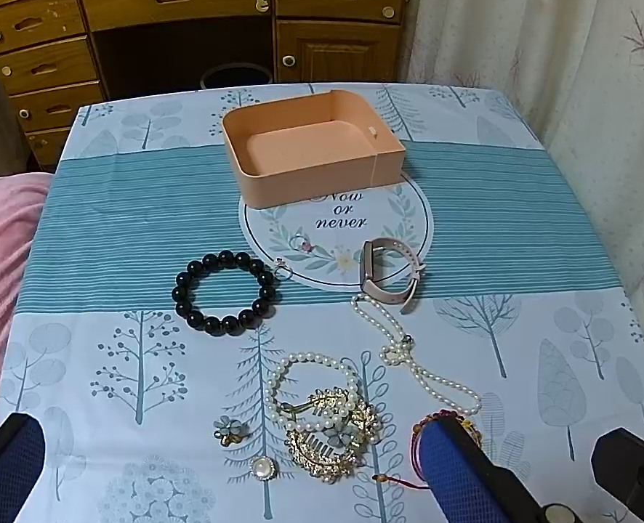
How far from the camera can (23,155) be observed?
1278 millimetres

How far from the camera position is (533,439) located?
33.5 cm

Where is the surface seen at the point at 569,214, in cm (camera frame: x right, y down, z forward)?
(31.9, -6.3, 50.6)

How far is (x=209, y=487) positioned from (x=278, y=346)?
12.9 centimetres

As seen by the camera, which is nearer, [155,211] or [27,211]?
[155,211]

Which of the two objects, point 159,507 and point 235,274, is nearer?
point 159,507

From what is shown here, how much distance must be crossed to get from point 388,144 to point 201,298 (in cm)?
26.8

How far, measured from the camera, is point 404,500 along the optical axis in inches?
11.85

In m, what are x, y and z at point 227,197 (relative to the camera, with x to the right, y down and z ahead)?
(-0.100, -0.069, 0.468)

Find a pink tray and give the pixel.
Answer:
(314, 156)

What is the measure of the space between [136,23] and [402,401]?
3.646 ft

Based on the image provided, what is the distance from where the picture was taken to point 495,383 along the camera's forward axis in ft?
1.197

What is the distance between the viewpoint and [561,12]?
0.524m

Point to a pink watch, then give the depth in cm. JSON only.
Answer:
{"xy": [390, 274], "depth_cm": 42.5}

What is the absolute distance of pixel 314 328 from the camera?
38.3 cm

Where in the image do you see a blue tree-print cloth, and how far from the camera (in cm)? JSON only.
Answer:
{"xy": [485, 236], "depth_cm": 46.7}

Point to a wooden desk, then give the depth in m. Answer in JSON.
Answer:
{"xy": [194, 11], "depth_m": 0.986}

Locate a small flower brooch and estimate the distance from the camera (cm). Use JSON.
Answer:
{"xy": [230, 430], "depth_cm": 31.2}

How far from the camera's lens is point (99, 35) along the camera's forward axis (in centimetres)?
101.8

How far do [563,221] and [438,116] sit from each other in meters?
0.223

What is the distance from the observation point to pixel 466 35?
774mm

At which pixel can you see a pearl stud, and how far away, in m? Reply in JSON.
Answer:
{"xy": [263, 466], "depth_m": 0.303}
